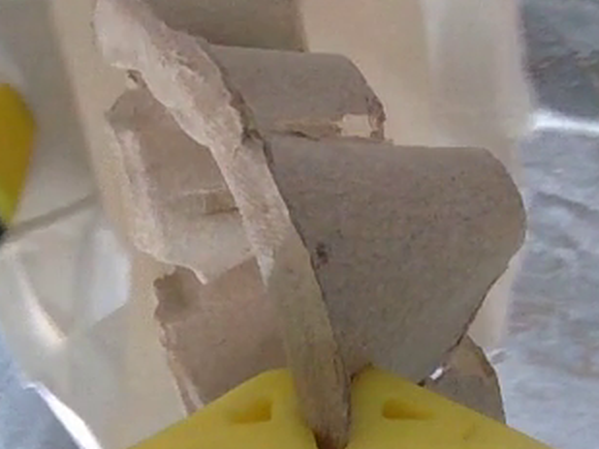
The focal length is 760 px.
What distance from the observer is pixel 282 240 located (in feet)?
0.265

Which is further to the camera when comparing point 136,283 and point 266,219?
point 136,283

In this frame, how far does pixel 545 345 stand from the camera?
420 mm

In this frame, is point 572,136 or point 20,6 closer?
point 20,6

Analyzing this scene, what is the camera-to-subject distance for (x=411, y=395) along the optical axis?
87 mm

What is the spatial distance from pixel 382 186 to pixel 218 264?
3.9 centimetres

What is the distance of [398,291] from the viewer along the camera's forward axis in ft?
0.317

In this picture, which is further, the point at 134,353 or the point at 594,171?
the point at 594,171

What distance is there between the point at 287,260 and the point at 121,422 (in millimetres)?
150

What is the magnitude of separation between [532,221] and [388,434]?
1.221 ft

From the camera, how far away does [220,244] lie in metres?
0.127

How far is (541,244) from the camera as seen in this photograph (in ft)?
1.397

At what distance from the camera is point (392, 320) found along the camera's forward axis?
0.096 metres

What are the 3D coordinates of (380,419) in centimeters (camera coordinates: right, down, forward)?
(0.9, 2.0, 8.3)

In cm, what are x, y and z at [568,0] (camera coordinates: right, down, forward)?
(16.0, -13.2, 43.0)

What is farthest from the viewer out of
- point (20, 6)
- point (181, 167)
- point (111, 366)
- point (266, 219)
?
point (111, 366)

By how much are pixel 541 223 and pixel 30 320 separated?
0.301m

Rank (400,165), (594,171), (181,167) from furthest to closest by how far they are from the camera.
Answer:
(594,171) > (181,167) > (400,165)

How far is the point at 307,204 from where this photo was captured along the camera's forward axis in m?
0.087

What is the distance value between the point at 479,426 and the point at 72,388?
0.522ft

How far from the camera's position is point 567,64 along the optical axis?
0.428 metres

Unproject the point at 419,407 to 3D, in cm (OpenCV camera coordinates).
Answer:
(1.3, 1.9, 8.4)

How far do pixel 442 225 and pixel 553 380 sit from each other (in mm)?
344
